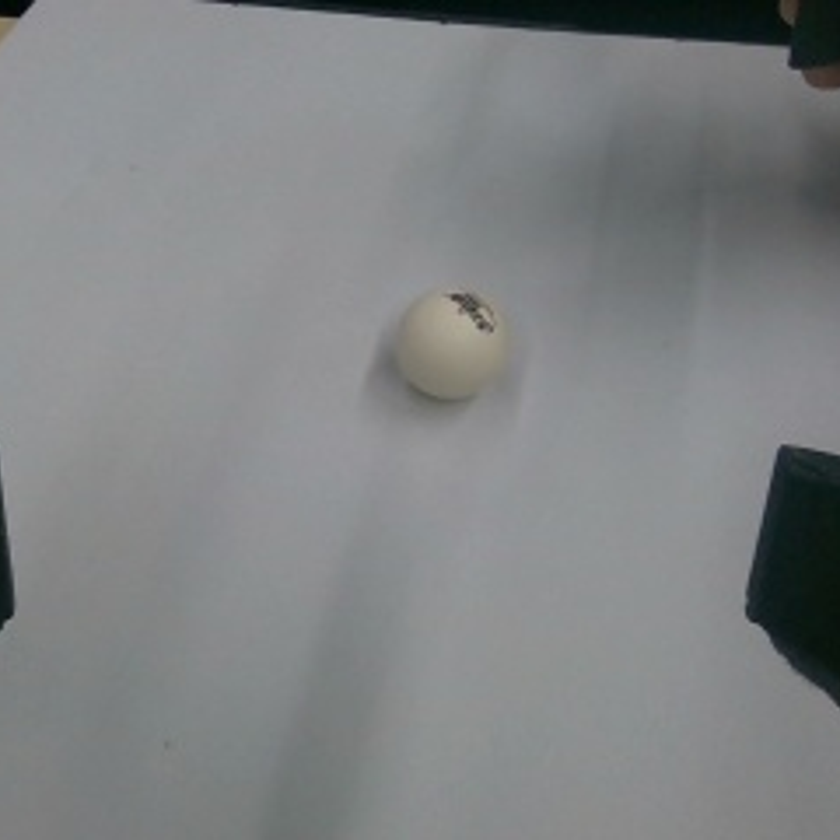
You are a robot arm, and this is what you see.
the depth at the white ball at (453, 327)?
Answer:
Estimated at 261 millimeters.
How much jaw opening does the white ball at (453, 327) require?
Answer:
Around 38 millimeters across.
